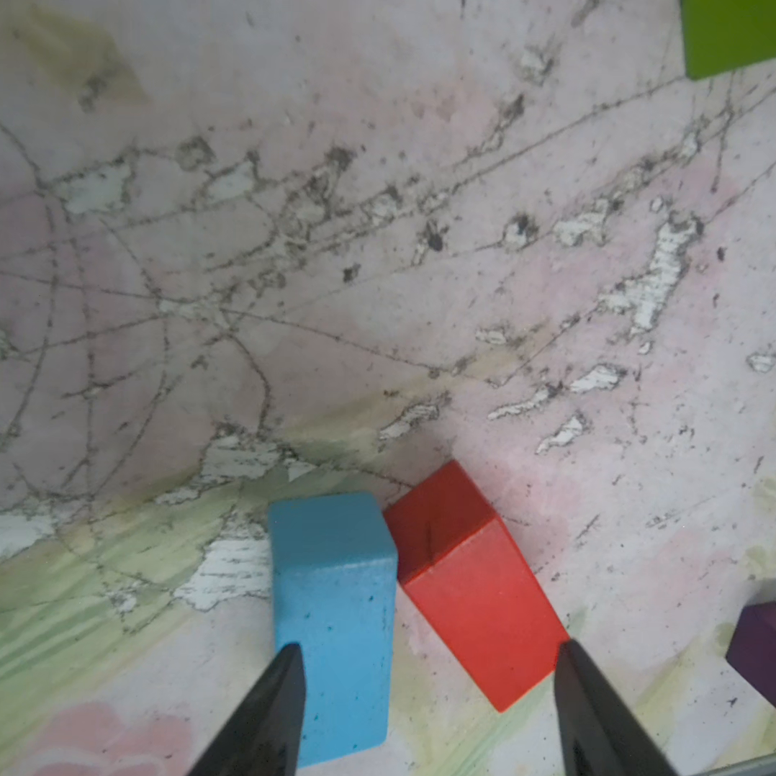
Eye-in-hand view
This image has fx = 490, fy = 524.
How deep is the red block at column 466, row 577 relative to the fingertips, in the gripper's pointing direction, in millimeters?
27 millimeters
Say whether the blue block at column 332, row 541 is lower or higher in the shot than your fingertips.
Higher
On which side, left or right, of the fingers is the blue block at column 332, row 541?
Left
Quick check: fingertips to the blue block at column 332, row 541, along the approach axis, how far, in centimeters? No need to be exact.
3 centimeters
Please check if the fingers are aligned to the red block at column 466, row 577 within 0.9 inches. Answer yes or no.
Yes
